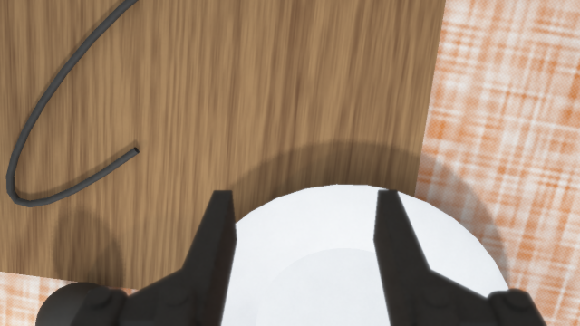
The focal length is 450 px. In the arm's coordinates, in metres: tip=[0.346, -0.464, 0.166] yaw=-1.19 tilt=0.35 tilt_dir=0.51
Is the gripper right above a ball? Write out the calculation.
Ball: at (63, 304)
Where the gripper would land: (314, 146)
Error right in the image ~ -0.131 m
Error up in the image ~ -0.080 m
Image right, in the arm's axes = (cos(yaw), sin(yaw)) = (cos(-1.19), sin(-1.19)) = (0.372, -0.928)
Image up, in the arm's axes = (-sin(yaw), cos(yaw)) = (0.928, 0.372)
Move = error right * image right + error up * image up = -0.131 * (0.372, -0.928) + (-0.080) * (0.928, 0.372) = (-0.123, 0.092) m
Goal = tip + move = (0.346, -0.464) + (-0.123, 0.092) = (0.223, -0.372) m
Length of the move = sqrt((-0.123)**2 + 0.092**2) = 0.154 m
Lined up (within 0.02 m)? 0.154 >= 0.02, so no
